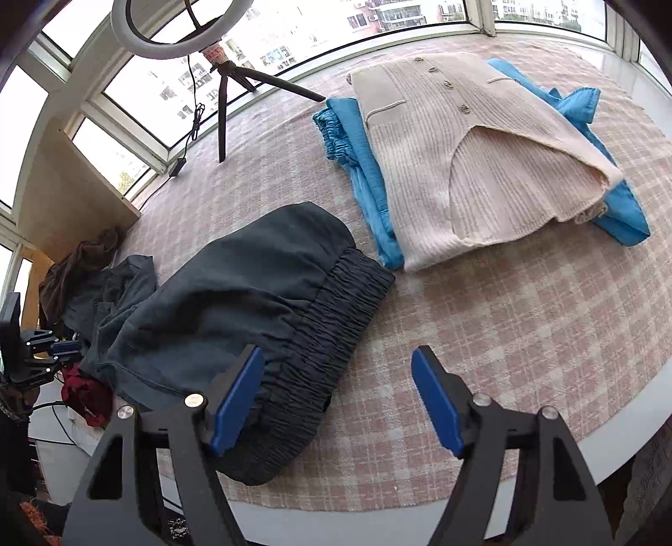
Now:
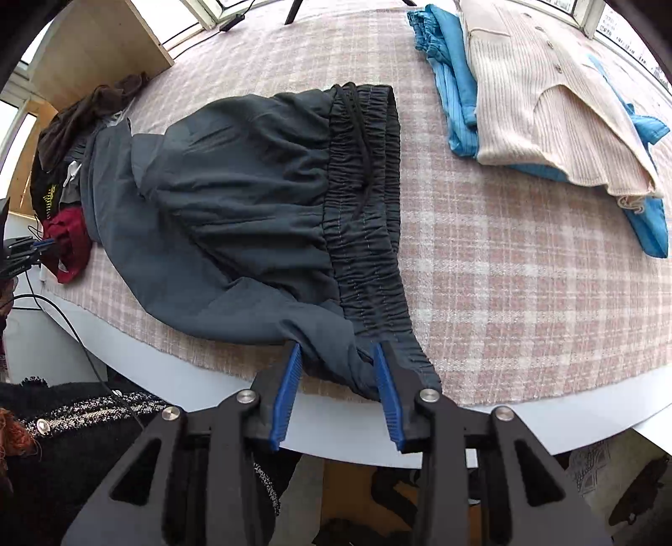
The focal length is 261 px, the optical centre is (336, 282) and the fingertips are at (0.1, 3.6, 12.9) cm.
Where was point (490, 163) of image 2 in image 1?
[420, 269]
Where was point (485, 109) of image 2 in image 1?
[397, 216]
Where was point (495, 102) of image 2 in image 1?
[405, 201]
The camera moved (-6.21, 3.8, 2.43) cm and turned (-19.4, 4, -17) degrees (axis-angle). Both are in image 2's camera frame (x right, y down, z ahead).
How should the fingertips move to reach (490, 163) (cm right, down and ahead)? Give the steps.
Same point in image 1: (420, 269)
Lens distortion: too large to triangulate
Estimated depth: about 16.5 cm
Right of the camera: about 12.2 cm
Down from the camera: about -9.4 cm
From the fingertips = (right, down, depth) - fingertips = (12.2, -9.4, 16.5) - (0.1, 3.6, 12.9) = (12.1, -13.0, 3.6) cm
Would the fingertips close on that exact spot? no
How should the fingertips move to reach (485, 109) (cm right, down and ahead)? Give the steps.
Same point in image 1: (397, 216)
Lens distortion: too large to triangulate
Estimated depth: about 14.9 cm
Right of the camera: about 11.9 cm
Down from the camera: about -13.8 cm
From the fingertips = (right, down, depth) - fingertips = (11.9, -13.8, 14.9) - (0.1, 3.6, 12.9) = (11.8, -17.4, 2.0) cm
Would the fingertips close on that exact spot? no
